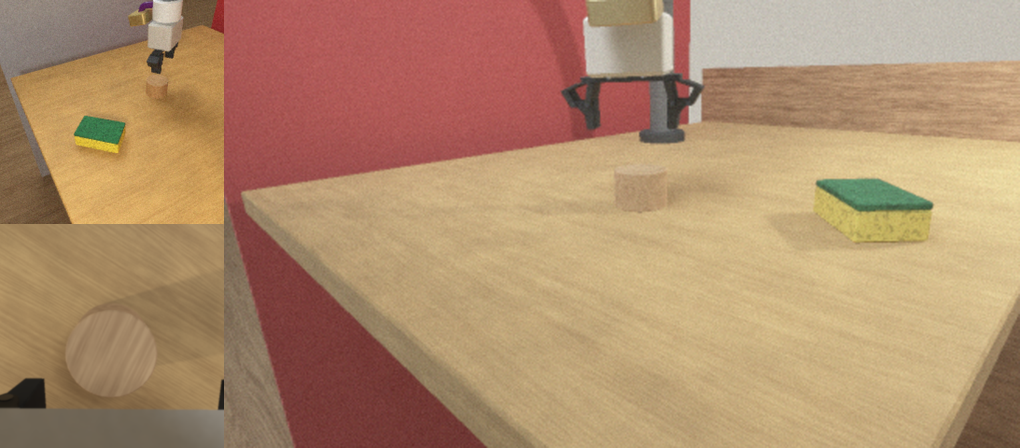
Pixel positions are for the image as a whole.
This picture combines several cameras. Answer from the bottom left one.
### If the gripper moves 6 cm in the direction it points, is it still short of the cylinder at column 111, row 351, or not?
no

